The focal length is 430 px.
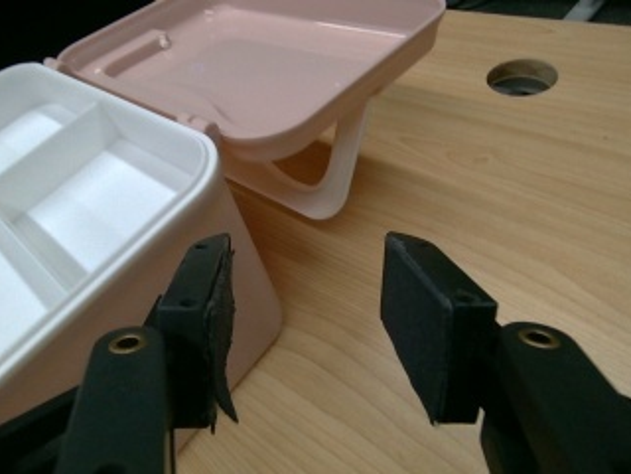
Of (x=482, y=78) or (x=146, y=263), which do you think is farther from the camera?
(x=482, y=78)

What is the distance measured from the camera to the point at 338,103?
0.201 m

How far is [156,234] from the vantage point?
0.143 m

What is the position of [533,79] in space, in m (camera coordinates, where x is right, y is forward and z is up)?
(0.173, 0.359, 0.126)

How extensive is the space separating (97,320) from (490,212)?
0.238 meters

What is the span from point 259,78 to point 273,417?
8.09 inches

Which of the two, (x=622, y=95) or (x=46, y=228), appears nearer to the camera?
(x=46, y=228)

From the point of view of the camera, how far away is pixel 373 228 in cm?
29.2

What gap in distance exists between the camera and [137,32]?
317 mm

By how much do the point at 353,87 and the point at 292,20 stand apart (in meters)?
0.145

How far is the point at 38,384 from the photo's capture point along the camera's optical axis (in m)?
0.129

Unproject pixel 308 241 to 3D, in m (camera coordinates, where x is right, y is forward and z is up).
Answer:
(-0.005, 0.295, -0.003)

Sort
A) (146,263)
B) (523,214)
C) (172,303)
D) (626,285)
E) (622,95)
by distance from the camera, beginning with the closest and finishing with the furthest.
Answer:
1. (172,303)
2. (146,263)
3. (626,285)
4. (523,214)
5. (622,95)

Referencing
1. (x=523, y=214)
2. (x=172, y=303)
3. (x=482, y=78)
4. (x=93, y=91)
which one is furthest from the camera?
(x=482, y=78)

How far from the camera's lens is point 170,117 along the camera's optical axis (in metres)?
0.203

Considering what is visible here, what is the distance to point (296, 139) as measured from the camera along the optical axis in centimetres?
19.1

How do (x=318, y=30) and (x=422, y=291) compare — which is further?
(x=318, y=30)

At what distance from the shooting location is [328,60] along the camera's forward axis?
0.273 meters

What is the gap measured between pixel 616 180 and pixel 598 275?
7.2cm

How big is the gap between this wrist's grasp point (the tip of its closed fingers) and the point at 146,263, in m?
0.065

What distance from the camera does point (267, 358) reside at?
24.8 centimetres

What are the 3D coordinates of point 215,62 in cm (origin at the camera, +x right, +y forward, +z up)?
(-7.1, 30.1, 12.5)

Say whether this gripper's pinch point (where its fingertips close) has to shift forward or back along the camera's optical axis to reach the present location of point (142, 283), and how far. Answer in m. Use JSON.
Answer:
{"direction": "forward", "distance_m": 0.035}

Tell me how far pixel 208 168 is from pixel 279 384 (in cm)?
13.5

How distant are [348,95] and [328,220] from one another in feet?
0.370

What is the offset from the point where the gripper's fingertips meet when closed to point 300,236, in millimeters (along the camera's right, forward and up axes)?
(-8, 186, 7)

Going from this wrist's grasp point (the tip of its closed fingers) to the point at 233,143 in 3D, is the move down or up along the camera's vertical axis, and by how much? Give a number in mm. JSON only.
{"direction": "up", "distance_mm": 48}
